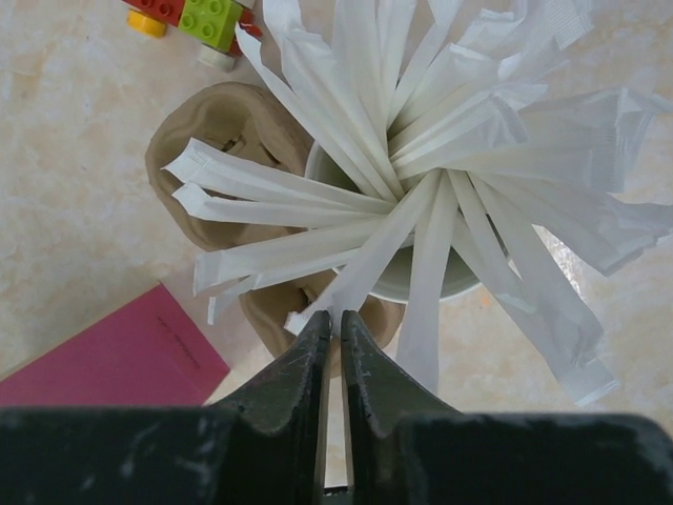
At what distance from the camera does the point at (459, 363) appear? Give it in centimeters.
38.1
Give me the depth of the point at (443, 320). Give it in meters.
0.376
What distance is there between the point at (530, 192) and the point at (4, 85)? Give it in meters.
0.471
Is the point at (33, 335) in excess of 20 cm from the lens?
Yes.
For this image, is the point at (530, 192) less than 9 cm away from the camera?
No.
